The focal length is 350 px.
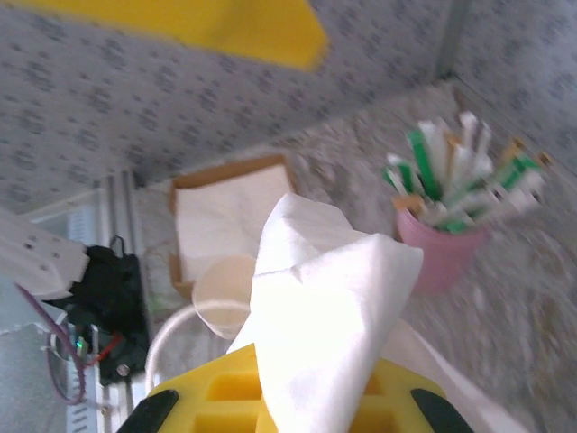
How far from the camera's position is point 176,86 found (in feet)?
2.053

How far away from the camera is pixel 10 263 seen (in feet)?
1.173

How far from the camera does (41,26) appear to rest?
48.9cm

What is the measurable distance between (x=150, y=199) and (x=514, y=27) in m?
0.730

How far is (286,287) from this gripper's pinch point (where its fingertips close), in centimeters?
3.2

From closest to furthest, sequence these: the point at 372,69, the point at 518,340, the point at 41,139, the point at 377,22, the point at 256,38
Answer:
the point at 256,38 → the point at 518,340 → the point at 41,139 → the point at 377,22 → the point at 372,69

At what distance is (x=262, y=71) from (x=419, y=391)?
2.232 feet

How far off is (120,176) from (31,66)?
247 mm

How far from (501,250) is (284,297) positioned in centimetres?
55.8

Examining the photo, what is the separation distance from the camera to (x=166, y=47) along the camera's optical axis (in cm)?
56.8

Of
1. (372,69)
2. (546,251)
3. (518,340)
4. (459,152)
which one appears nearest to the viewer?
(459,152)

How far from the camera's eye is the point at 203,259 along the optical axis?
0.548 meters

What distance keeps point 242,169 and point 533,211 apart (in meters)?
0.486

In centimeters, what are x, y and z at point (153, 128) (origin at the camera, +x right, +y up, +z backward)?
(-26.2, 17.0, -67.4)

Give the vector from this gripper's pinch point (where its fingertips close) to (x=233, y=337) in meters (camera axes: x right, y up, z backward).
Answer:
(-0.061, -0.095, -0.287)

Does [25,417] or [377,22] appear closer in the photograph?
[25,417]

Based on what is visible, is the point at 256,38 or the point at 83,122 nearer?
the point at 256,38

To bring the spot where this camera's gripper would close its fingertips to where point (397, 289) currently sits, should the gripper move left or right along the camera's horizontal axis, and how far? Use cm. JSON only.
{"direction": "right", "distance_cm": 1.8}

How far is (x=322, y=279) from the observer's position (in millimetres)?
66

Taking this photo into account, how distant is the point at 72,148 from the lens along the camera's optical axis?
644 mm

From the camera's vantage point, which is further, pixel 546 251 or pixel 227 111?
pixel 227 111

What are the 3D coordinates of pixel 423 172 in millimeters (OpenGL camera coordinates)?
(156, 52, -412)

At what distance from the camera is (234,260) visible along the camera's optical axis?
0.409 meters

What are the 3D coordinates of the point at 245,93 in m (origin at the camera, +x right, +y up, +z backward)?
(-0.086, 0.242, -0.687)

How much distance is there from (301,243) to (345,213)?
1.710 feet

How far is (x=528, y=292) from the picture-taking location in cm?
48.4

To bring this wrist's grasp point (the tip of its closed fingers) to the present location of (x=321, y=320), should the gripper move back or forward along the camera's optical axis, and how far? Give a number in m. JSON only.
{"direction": "back", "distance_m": 0.033}
